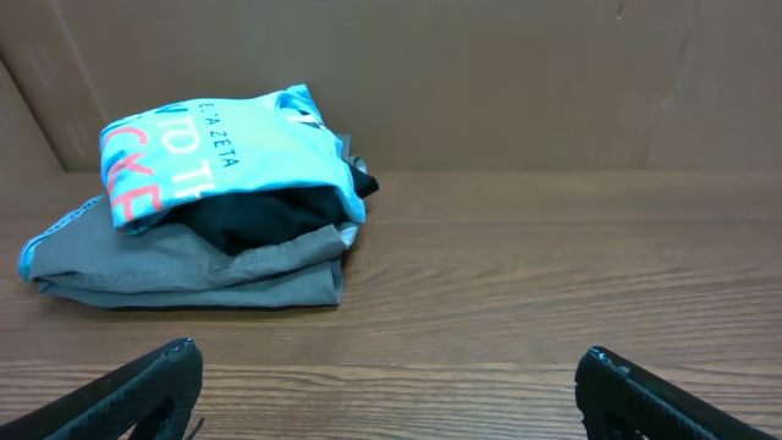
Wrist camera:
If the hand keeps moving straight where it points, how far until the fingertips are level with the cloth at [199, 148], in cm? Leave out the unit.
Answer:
28.3
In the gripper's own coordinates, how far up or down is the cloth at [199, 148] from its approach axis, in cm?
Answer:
2.7 down
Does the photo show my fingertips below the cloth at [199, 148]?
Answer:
yes
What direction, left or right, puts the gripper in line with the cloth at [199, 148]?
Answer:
left
